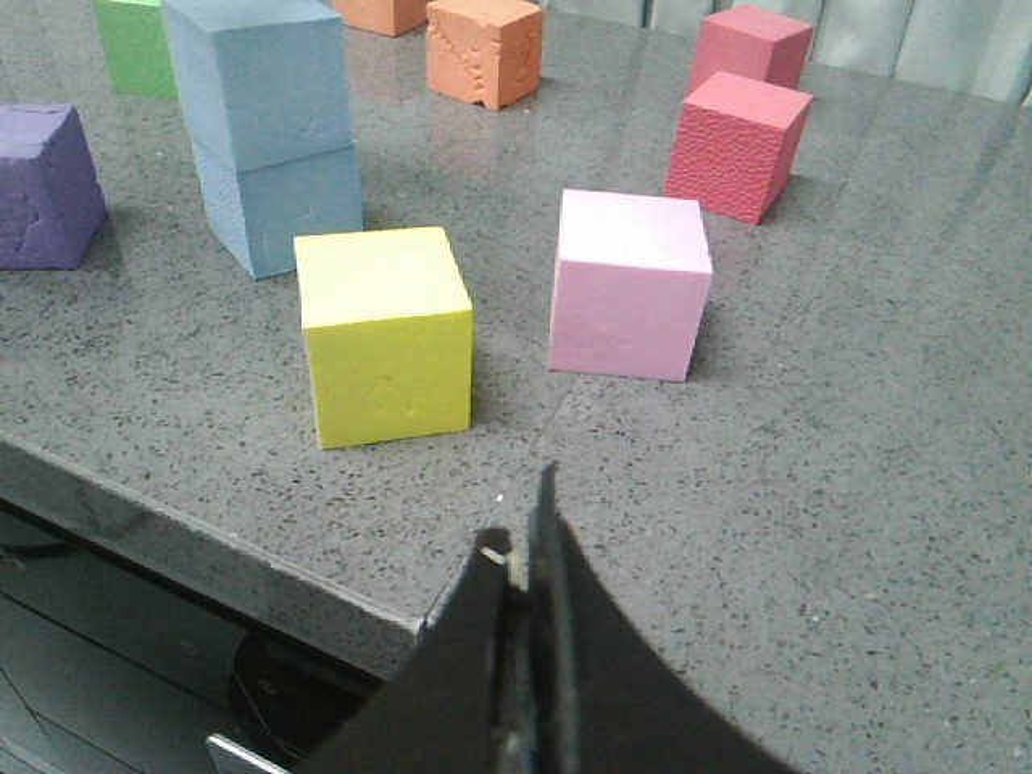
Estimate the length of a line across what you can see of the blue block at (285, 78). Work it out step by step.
True size ≈ 7.7 cm
Edges: (180, 87), (344, 73)
Apparent size = √((344 - 180)² + (87 - 73)²) = 165 px
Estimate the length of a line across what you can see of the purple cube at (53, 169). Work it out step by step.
True size ≈ 8.0 cm
Edges: (53, 105), (53, 268)
Apparent size = 268 - 105 = 163 px
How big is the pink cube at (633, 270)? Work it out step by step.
True size ≈ 8.1 cm
Edges: (624, 374), (640, 196)
Apparent size = √((640 - 624)² + (374 - 196)²) = 179 px
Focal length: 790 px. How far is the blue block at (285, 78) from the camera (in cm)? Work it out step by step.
Depth = focal length · true size / apparent size = 790 · 7.7 / 165 = 36.9 cm
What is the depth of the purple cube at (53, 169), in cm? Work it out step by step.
Depth = focal length · true size / apparent size = 790 · 8.0 / 163 = 38.8 cm
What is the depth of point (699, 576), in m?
0.280
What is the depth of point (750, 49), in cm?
56.0
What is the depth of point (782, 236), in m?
0.466
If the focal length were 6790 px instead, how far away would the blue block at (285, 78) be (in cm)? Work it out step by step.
Depth = focal length · true size / apparent size = 6790 · 7.7 / 165 = 316.9 cm
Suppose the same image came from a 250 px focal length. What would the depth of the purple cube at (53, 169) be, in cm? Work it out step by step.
Depth = focal length · true size / apparent size = 250 · 8.0 / 163 = 12.3 cm
